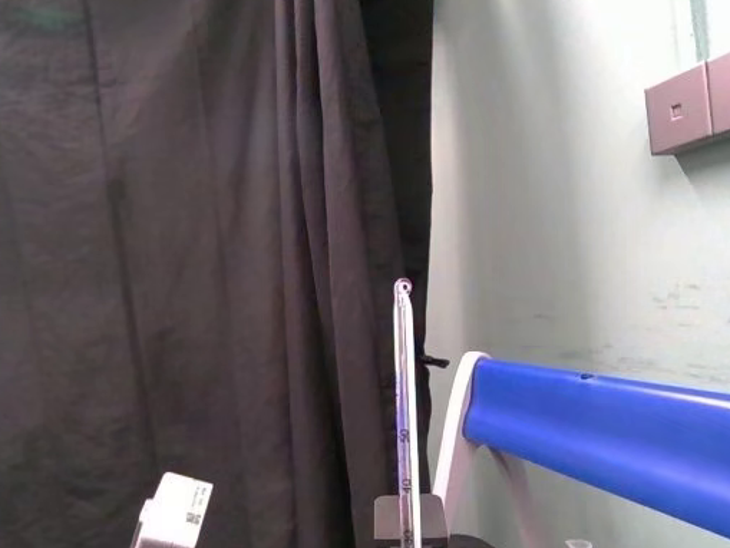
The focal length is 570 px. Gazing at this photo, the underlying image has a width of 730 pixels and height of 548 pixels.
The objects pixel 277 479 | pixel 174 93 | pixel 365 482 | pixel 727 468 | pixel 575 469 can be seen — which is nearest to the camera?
pixel 727 468

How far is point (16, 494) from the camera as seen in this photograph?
103.4 centimetres

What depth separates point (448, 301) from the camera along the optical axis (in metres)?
1.306

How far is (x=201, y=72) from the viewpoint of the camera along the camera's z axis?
3.701 feet

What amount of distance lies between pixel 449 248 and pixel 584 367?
46.2cm

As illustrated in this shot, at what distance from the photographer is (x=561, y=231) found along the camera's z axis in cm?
94.2

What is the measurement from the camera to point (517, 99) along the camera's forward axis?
1.032 meters

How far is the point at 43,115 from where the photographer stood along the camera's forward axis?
1.079 m

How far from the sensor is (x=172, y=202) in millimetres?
1106

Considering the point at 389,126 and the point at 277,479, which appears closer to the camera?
the point at 277,479

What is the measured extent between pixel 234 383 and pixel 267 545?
311mm

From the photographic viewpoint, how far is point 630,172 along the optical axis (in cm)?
80.3

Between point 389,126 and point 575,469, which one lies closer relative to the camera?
point 575,469

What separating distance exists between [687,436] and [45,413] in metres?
1.097

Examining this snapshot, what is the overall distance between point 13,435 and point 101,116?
621mm

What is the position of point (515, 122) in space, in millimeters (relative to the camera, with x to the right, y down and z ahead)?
(274, -275, 1041)

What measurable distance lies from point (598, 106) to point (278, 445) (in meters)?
0.784

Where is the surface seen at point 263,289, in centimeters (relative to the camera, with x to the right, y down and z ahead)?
(-19.3, 2.9, 107.5)

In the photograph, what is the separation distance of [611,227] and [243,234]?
0.661 meters

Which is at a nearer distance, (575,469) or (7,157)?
(575,469)

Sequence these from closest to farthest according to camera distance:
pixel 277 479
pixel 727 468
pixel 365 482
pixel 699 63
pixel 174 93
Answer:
pixel 727 468 → pixel 699 63 → pixel 365 482 → pixel 277 479 → pixel 174 93

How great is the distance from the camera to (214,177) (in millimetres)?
1121

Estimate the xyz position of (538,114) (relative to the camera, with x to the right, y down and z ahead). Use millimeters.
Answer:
(298, -274, 980)
